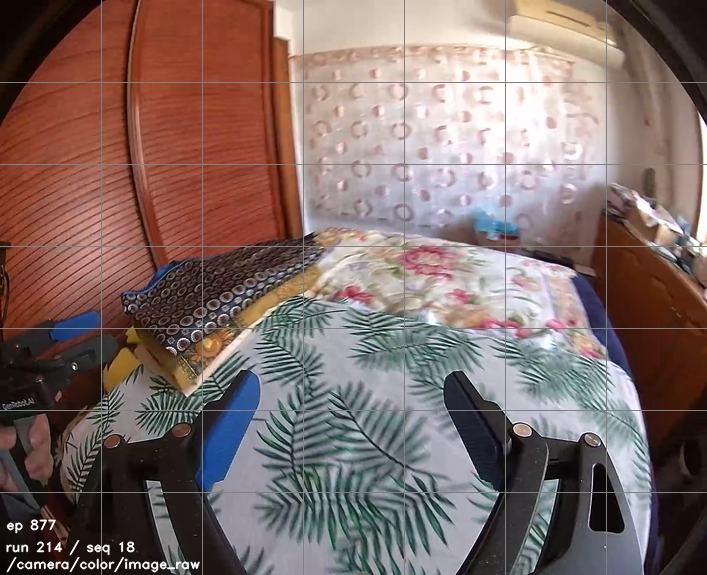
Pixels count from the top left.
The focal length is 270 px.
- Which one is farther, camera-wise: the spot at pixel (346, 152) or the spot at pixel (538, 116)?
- the spot at pixel (346, 152)
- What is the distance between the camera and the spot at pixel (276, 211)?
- 131.8 centimeters
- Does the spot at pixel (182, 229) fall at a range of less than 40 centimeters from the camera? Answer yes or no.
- no
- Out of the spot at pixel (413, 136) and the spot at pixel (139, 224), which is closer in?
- the spot at pixel (139, 224)
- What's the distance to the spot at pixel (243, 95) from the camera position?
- 87.5 centimeters
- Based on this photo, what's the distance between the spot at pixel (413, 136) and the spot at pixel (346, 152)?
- 52.2 centimeters
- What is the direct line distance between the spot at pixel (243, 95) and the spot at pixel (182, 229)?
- 64.9 centimeters
